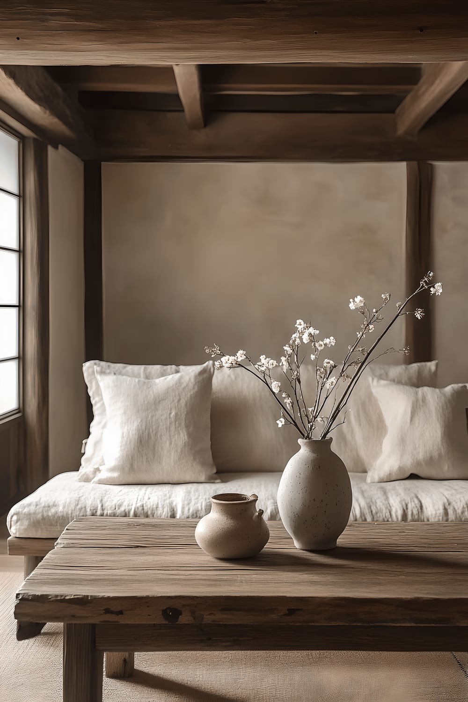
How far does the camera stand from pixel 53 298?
373 cm

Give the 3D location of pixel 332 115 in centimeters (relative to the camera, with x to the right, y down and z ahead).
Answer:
(65, -155, 417)

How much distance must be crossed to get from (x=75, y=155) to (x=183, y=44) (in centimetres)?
196

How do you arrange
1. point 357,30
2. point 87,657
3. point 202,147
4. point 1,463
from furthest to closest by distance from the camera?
1. point 202,147
2. point 1,463
3. point 357,30
4. point 87,657

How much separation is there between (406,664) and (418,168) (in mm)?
3199

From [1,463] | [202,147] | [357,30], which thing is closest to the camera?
[357,30]

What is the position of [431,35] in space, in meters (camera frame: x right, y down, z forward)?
(0.72, -1.15, 2.31)

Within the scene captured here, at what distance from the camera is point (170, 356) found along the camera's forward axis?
4.31m

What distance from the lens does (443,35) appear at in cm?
232

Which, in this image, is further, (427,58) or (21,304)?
(21,304)

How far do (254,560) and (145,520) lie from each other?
47cm

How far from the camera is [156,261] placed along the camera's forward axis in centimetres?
430

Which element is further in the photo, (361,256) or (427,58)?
(361,256)

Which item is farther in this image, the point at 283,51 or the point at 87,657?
the point at 283,51

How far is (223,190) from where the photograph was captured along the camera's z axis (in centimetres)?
428

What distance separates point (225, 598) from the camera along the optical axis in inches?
54.1

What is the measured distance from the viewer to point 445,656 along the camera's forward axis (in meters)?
2.14

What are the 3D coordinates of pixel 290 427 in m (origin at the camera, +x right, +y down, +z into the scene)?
(0.26, 0.35, 2.88)

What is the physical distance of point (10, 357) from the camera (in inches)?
138

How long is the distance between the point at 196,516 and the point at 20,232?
202cm

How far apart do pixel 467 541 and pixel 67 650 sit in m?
1.09

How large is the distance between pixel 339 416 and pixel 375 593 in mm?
1531

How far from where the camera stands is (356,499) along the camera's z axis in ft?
7.95
